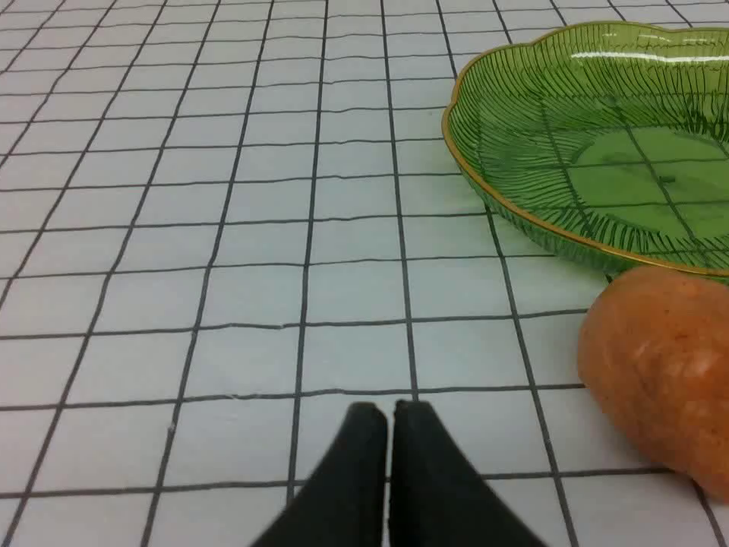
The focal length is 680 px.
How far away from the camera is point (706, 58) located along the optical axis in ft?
1.375

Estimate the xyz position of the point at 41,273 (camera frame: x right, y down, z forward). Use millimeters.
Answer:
(-155, 0, 334)

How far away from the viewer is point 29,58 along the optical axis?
0.512 meters

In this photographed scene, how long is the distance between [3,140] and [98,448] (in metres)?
0.255

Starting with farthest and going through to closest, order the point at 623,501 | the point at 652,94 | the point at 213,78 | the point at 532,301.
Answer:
the point at 213,78 > the point at 652,94 > the point at 532,301 > the point at 623,501

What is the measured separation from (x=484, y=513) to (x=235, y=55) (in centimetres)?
48.3

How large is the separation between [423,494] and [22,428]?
0.230 meters

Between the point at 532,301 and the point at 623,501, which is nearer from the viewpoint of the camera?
the point at 623,501

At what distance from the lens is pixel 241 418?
0.872 ft

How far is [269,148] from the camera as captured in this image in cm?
41.3

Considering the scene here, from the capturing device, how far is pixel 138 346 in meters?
0.296

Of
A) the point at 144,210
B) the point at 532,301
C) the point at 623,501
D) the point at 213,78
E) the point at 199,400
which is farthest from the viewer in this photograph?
the point at 213,78

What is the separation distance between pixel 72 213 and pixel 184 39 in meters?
0.221

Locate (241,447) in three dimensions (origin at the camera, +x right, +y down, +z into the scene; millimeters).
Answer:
(-46, 65, 256)

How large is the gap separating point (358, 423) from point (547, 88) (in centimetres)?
36.5

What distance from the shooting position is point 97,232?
35.7 cm

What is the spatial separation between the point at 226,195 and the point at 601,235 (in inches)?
7.78

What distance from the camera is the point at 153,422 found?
0.266 metres

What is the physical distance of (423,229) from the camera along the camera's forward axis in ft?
1.150

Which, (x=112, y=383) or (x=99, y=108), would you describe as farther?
(x=99, y=108)

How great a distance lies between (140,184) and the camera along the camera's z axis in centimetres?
38.9

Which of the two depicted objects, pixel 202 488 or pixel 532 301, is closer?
pixel 202 488

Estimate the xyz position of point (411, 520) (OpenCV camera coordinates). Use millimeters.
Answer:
(6, 32, 89)
